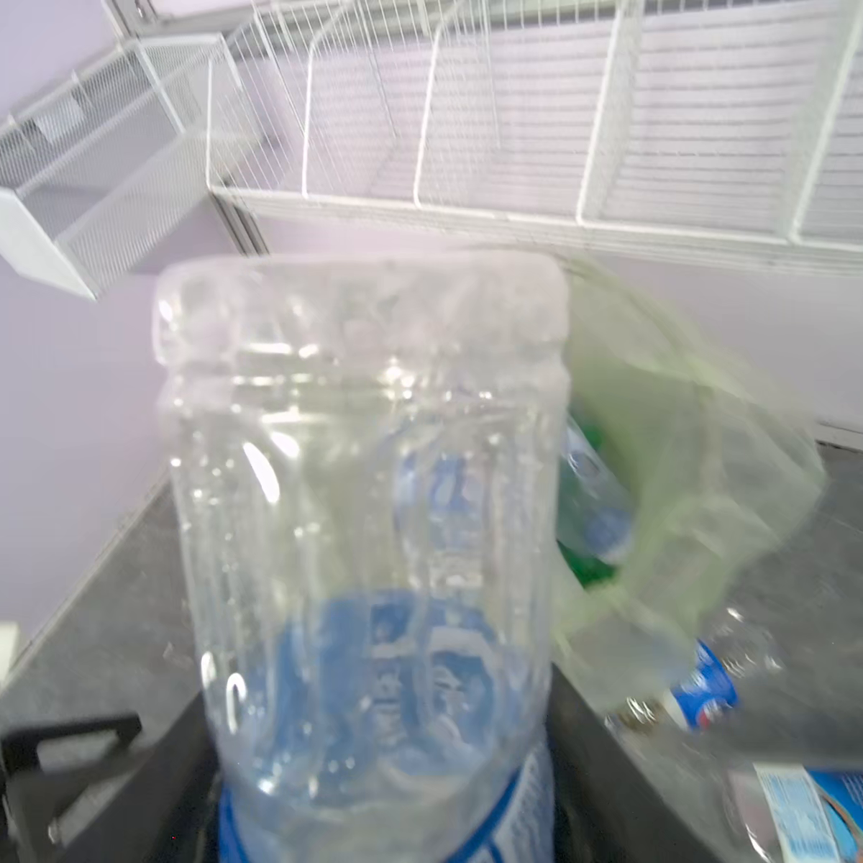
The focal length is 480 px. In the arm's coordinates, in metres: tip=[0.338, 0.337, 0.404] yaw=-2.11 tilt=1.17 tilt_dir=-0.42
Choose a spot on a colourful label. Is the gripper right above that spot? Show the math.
Colourful label: at (848, 816)
Spot straight below the gripper: (510, 799)
Gap right in the picture ≈ 0.202 m
Gap up in the picture ≈ -0.014 m
Picture right, in the arm's axes = (cos(yaw), sin(yaw)) = (cos(-2.11), sin(-2.11)) = (-0.513, -0.858)
Picture up, in the arm's axes = (-sin(yaw), cos(yaw)) = (0.858, -0.513)
Move = gap right · picture right + gap up · picture up = 0.202 · (-0.513, -0.858) + (-0.014) · (0.858, -0.513) = (-0.116, -0.166) m
New position = tip + move = (0.338, 0.337) + (-0.116, -0.166) = (0.222, 0.171) m
Length of the move = √((-0.116)² + (-0.166)²) = 0.203 m
Lined up (within 0.02 m)? 0.203 ≥ 0.02, so no
